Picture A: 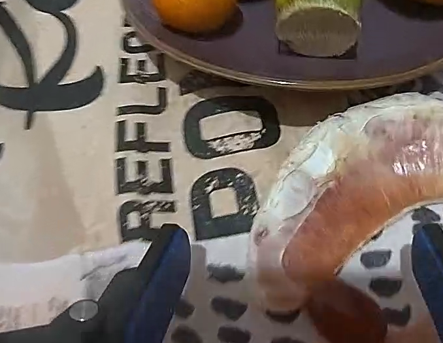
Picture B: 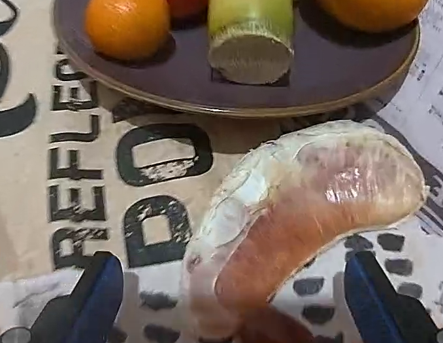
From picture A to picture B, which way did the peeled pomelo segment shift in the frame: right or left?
Left
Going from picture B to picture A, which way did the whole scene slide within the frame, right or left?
Right
